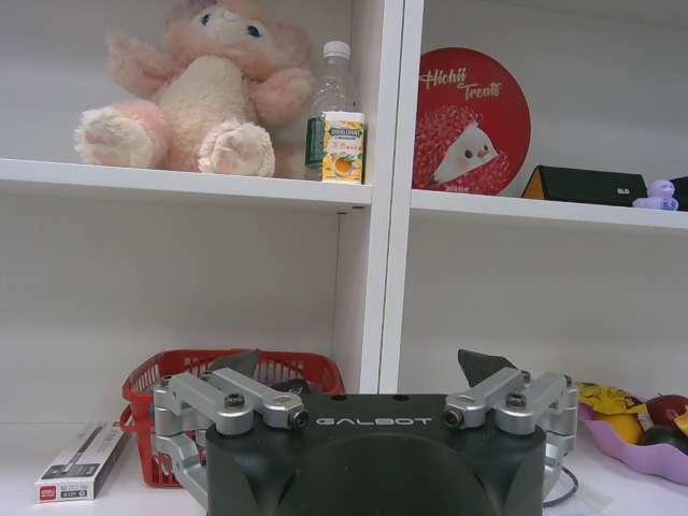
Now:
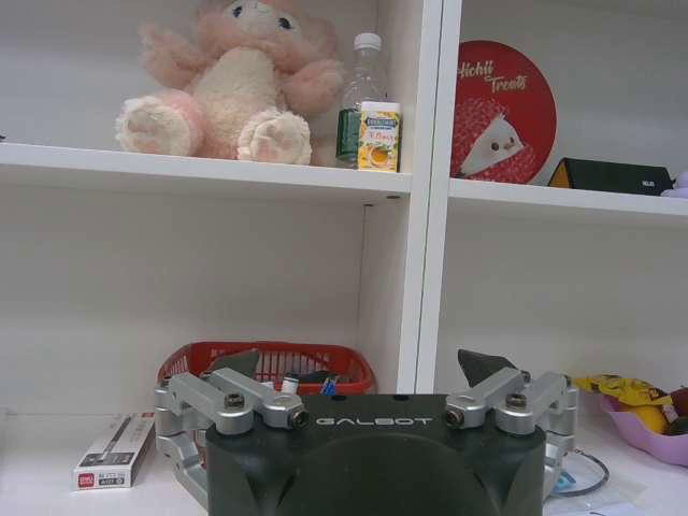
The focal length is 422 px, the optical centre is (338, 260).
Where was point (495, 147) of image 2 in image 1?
[468, 155]
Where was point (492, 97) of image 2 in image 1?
[466, 104]
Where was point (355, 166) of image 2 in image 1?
[320, 176]
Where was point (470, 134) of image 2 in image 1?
[443, 142]
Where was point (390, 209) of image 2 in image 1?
[356, 218]
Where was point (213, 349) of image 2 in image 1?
[186, 358]
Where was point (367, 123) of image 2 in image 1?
[331, 133]
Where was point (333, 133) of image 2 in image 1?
[302, 142]
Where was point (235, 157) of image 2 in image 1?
[197, 168]
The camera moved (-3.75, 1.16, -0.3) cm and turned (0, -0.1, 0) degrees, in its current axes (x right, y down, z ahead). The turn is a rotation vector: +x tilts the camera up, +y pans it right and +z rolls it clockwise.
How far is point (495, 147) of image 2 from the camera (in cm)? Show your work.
Match in image 1: (468, 155)
Lens distortion: small
With the camera's turn undone = (468, 155) rotated by (0, 0.1, 0) degrees = (469, 155)
Disparity in x = 469 - 495 = -26 px
Pixels from centre = 469 - 338 = 131 px
Depth = (focal length * move right - pixels from centre * move ahead) / disparity = (422 * (-3.75) - 131 * (-0.3)) / (-26) = (-1582.5 - (-39.3)) / (-26) = -1543.2 / (-26) = 59.4 cm
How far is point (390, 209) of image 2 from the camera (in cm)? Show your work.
Match in image 1: (356, 218)
Lens distortion: small
With the camera's turn undone = (356, 218) rotated by (0, 0.1, 0) degrees = (357, 218)
Disparity in x = 357 - 390 = -33 px
Pixels from centre = 357 - 338 = 19 px
Depth = (focal length * move right - pixels from centre * move ahead) / disparity = (422 * (-3.75) - 19 * (-0.3)) / (-33) = (-1582.5 - (-5.7)) / (-33) = -1576.8 / (-33) = 47.8 cm
